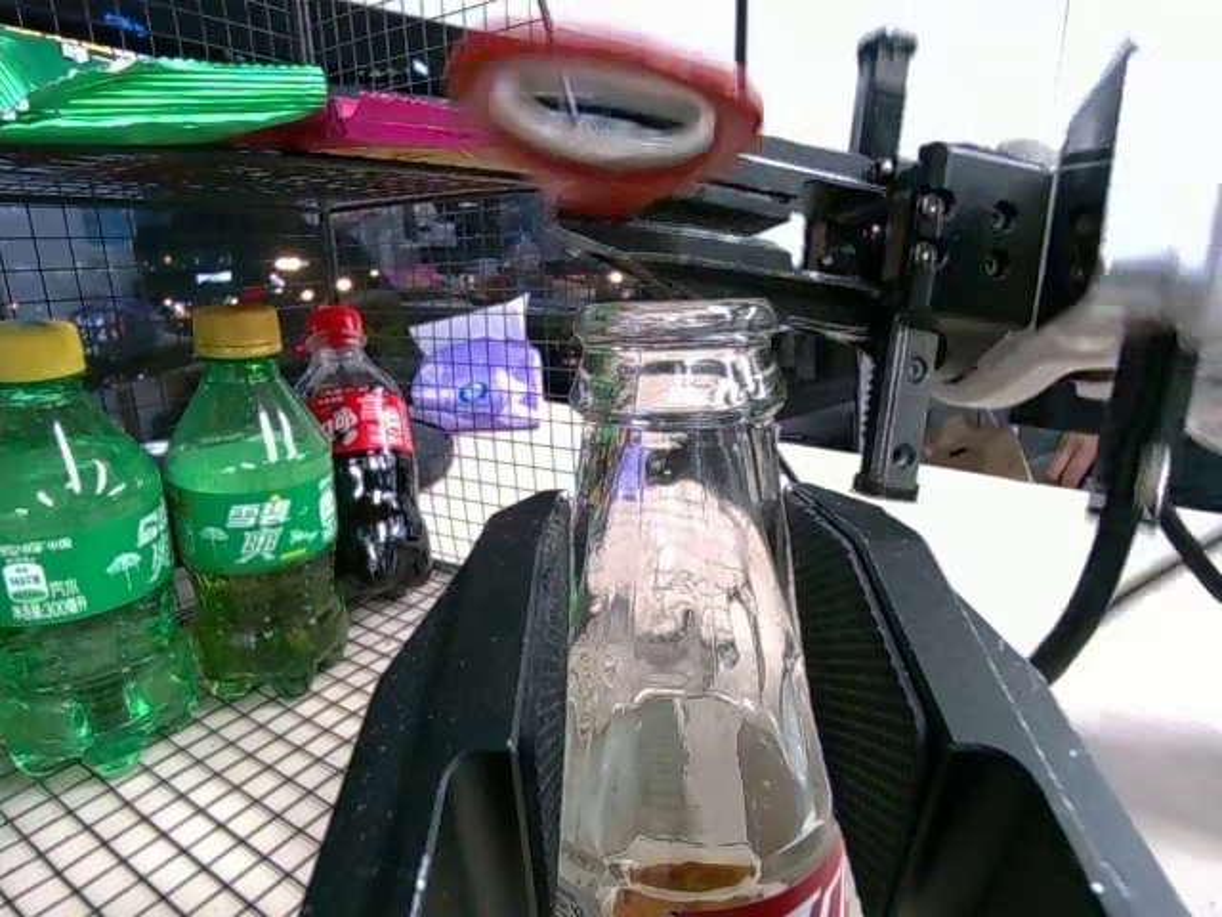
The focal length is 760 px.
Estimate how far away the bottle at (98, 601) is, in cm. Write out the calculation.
True span ≈ 13.5 cm
Endpoints: (98, 407), (98, 772)
Apparent span = 772 - 407 = 365 px
Depth = focal length · true span / apparent span = 760 · 13.5 / 365 = 28.1 cm
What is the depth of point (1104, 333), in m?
0.145
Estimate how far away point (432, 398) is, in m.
0.745
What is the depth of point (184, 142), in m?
0.178
